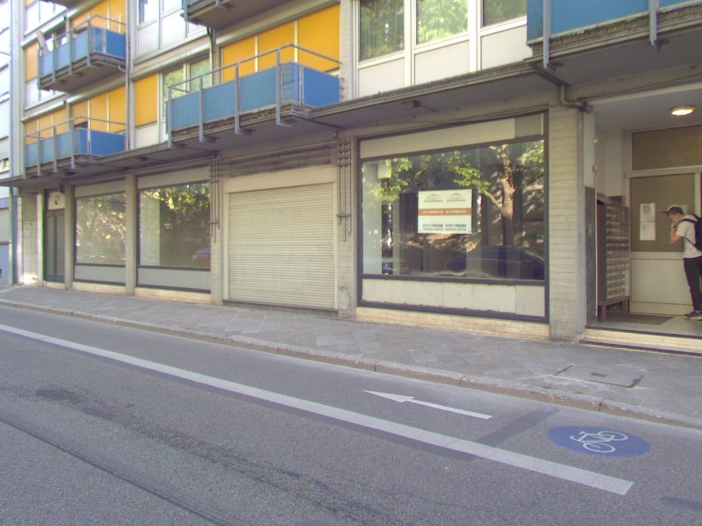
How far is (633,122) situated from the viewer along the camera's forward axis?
30.5 ft

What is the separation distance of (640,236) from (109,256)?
1625 cm

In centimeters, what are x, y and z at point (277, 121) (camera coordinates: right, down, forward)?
(-130, -242, 965)

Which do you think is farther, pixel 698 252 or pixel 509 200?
pixel 509 200

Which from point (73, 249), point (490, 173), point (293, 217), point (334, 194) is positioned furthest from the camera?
point (73, 249)

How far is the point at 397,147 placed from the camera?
32.2ft

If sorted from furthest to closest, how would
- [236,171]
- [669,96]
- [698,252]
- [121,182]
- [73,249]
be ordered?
[73,249]
[121,182]
[236,171]
[698,252]
[669,96]

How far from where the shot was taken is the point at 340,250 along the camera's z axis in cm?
1058

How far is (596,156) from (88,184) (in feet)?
48.9

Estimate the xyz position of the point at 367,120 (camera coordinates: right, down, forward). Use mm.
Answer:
(282, -2466, 9826)

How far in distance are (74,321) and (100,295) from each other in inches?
185

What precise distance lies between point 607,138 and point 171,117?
8.55 m

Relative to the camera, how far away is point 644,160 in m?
9.59

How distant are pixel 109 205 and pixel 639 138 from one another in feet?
53.4

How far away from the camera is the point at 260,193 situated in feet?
39.7

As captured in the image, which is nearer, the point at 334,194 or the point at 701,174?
the point at 701,174

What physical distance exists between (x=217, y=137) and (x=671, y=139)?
8.17m

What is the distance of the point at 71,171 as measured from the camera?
15.7 metres

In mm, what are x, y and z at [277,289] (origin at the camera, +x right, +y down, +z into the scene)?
(-1577, 550, 11872)

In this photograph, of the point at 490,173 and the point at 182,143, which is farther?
the point at 490,173

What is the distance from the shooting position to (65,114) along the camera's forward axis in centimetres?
1820

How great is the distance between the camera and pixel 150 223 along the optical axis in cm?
1585

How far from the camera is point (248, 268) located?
1245 cm
